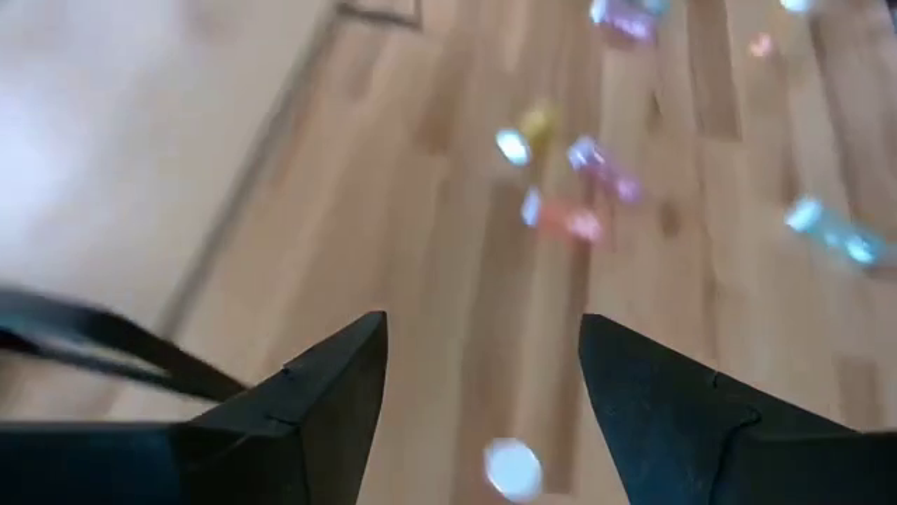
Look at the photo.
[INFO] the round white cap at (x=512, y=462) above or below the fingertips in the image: below
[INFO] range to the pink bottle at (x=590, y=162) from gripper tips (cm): 33
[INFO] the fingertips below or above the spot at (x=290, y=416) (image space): above
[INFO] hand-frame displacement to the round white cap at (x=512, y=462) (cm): 3 right; 17 down; 14 forward
